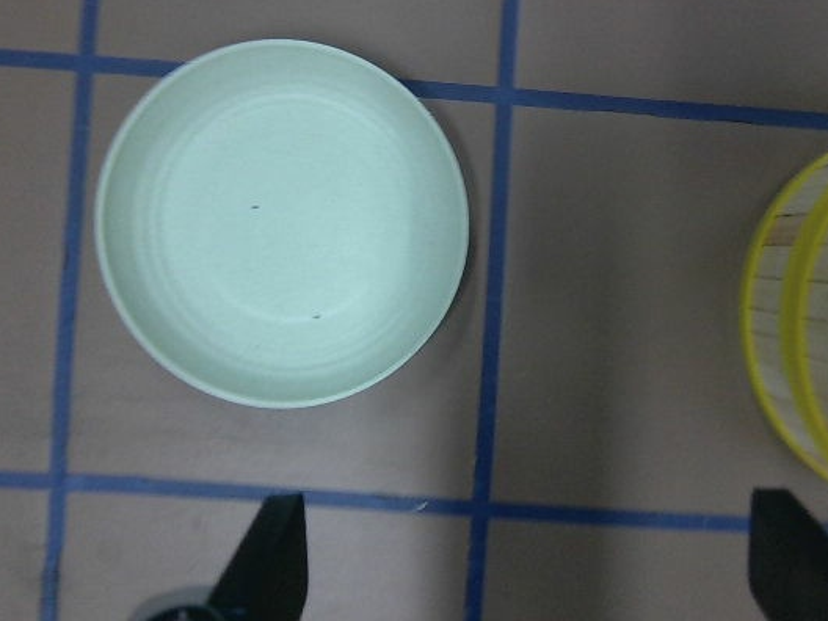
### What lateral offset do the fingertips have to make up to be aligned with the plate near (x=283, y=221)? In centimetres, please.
11.8 cm left

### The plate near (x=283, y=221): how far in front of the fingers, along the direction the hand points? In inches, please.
10.2 in

